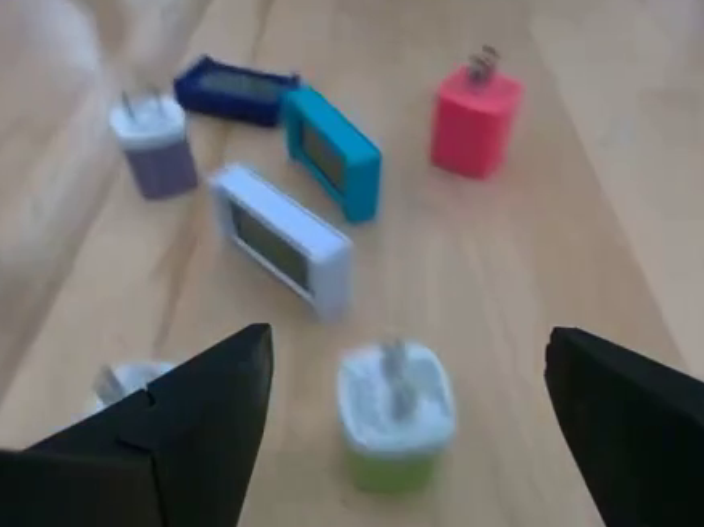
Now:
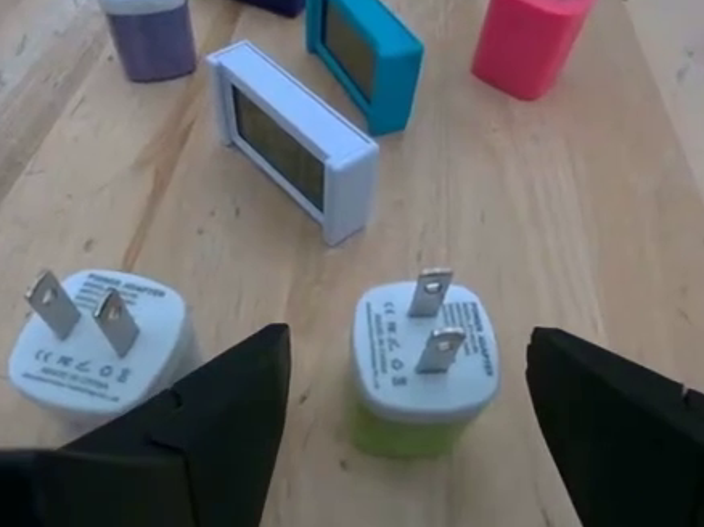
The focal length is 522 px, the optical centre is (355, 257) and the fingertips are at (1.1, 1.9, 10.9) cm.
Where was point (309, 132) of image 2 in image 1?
[293, 234]
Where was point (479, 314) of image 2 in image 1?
[436, 367]
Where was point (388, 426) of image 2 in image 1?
[372, 464]
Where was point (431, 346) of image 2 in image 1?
[400, 396]
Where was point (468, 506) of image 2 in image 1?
out of view
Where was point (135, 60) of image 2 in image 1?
[148, 183]
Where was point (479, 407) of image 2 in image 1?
[444, 442]
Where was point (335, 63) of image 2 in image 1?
[313, 165]
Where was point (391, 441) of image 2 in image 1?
[377, 477]
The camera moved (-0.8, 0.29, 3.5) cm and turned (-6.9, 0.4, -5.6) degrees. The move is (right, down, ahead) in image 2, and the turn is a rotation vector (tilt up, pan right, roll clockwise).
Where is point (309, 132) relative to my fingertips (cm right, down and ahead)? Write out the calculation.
In image 1: (293, 234)
Lens distortion: small
With the camera's turn undone = (293, 234) rotated by (6.9, -0.4, 5.6) degrees = (294, 164)
Disparity in y = 164 - 132 = 32 px
Pixels from centre = 164 - 257 = -93 px
Depth = (focal length × move down - pixels from centre × move ahead) / disparity = (522 × 0.29 - (-93) × 3.5) / 32 = (151.38 - (-325.5)) / 32 = 476.88 / 32 = 14.9 cm
Right of the camera = (x - centre x) × depth / focal length = (309 - 355) × 14.9 / 522 = -1.3 cm
Down from the camera = (y - centre y) × depth / focal length = (132 - 257) × 14.9 / 522 = -3.6 cm
Offset = (right, down, depth) - fingertips = (-1.3, -3.6, 14.9) - (1.1, 1.9, 10.9) = (-2.4, -5.5, 4.0) cm
Would closing now pinch that exact spot? no
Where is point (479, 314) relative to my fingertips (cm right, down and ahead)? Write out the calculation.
In image 1: (436, 367)
Lens distortion: small
With the camera's turn undone = (436, 367) rotated by (6.9, -0.4, 5.6) degrees = (423, 310)
Disparity in x = 423 - 479 = -56 px
Pixels from centre = 423 - 355 = 68 px
Depth = (focal length × move right - pixels from centre × move ahead) / disparity = (522 × (-0.8) - 68 × 3.5) / (-56) = (-417.6 - 238) / (-56) = -655.6 / (-56) = 11.7 cm
Right of the camera = (x - centre x) × depth / focal length = (479 - 355) × 11.7 / 522 = 2.8 cm
Down from the camera = (y - centre y) × depth / focal length = (314 - 257) × 11.7 / 522 = 1.3 cm
Offset = (right, down, depth) - fingertips = (2.8, 1.3, 11.7) - (1.1, 1.9, 10.9) = (1.7, -0.6, 0.8) cm
Would closing now pinch that exact spot? maybe
